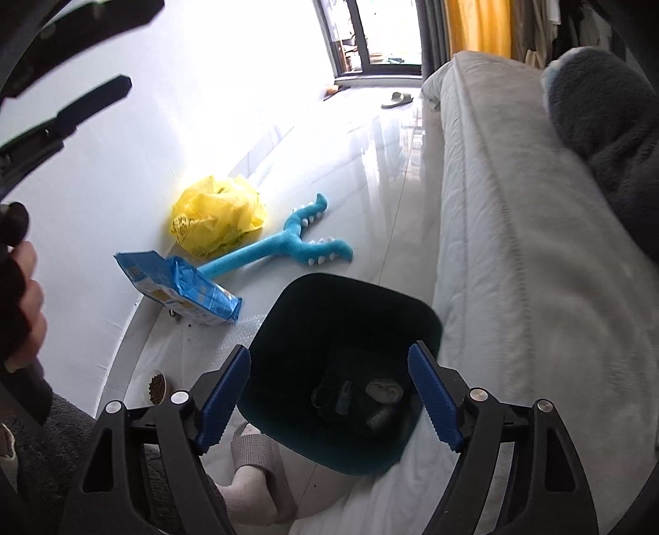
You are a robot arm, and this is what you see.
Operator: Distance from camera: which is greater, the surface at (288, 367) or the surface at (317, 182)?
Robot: the surface at (317, 182)
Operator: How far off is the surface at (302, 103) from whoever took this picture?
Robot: ~51.3 inches
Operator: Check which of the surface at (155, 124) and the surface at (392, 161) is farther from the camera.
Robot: the surface at (392, 161)
